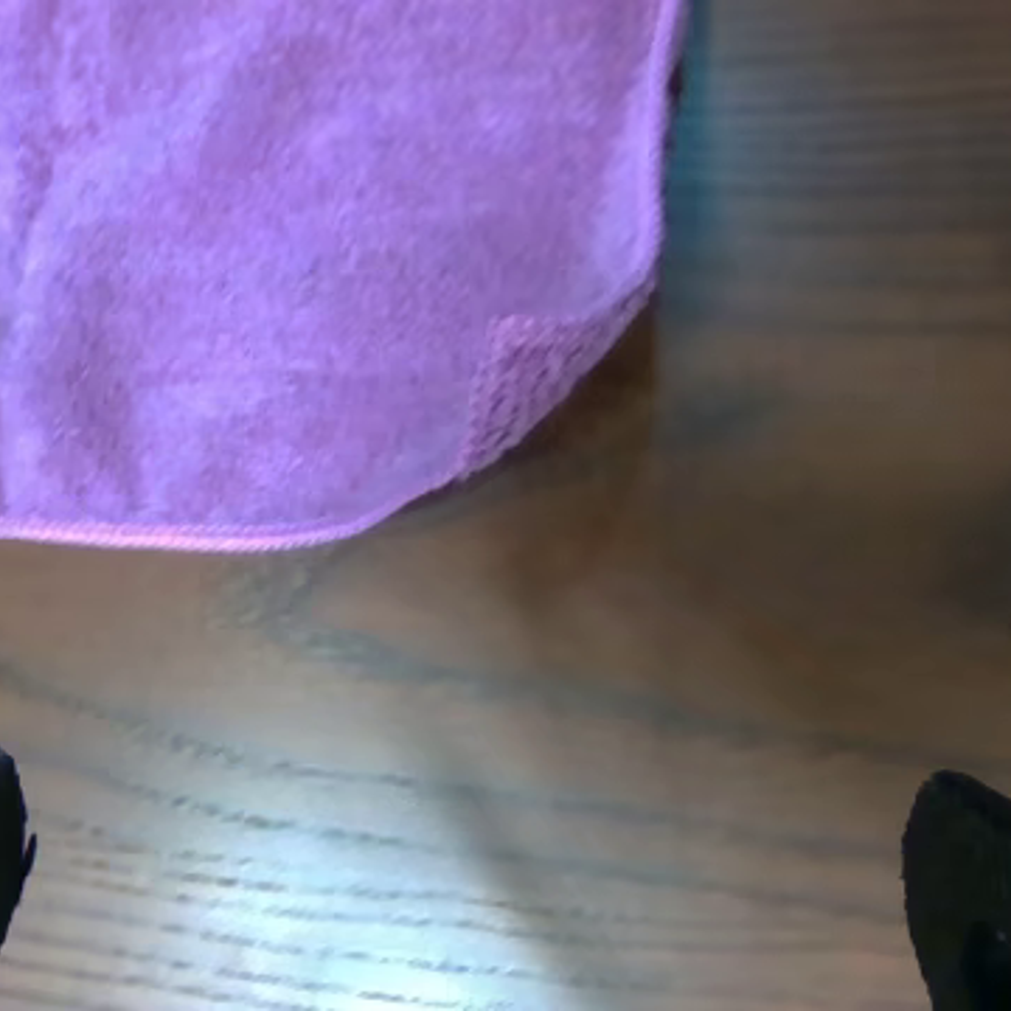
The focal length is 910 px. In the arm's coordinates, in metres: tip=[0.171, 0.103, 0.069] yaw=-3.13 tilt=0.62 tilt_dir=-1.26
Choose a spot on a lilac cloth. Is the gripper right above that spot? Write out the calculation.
Lilac cloth: pixel (96, 271)
Where the gripper would land: (551, 752)
Offset right in the image ≈ -0.100 m
Offset up in the image ≈ 0.104 m
Image right, in the arm's axes = (cos(yaw), sin(yaw)) = (cos(-3.13), sin(-3.13)) = (-1.000, -0.012)
Image up, in the arm's axes = (-sin(yaw), cos(yaw)) = (0.012, -1.000)
Move = offset right × image right + offset up × image up = -0.100 × (-1.000, -0.012) + 0.104 × (0.012, -1.000) = (0.101, -0.103) m
Goal = tip + move = (0.171, 0.103) + (0.101, -0.103) = (0.272, 0.000) m
Length of the move = √(0.101² + (-0.103)²) = 0.144 m
Lined up (within 0.02 m)? 0.144 ≥ 0.02, so no
